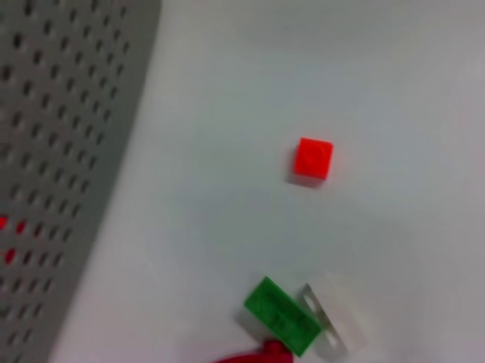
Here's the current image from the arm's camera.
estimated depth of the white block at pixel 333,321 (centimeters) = 19
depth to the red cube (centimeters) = 21
